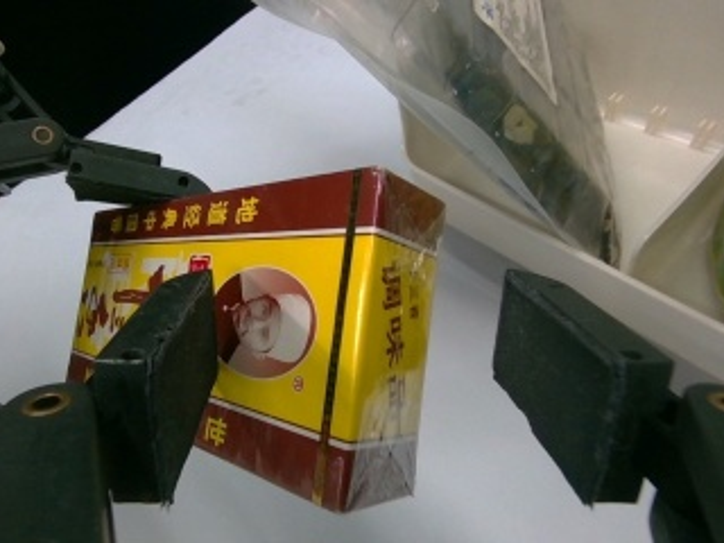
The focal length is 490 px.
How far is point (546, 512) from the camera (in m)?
0.21
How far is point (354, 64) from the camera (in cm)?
42.4
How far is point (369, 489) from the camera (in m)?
0.07
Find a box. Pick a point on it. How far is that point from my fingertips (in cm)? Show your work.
Where the fingertips would meet: pixel (354, 308), depth ≈ 11.2 cm
Box: pixel (315, 245), depth ≈ 7.9 cm
Ahead = object depth − fingertip depth = 7.9 − 11.2 = -3.3 cm
Right of the fingertips ≈ -0.9 cm
Down from the fingertips ≈ -1.3 cm
Total distance = √(ahead² + right² + down²) = √((-3.3)² + (-0.9)² + (-1.3)²) = 3.7 cm
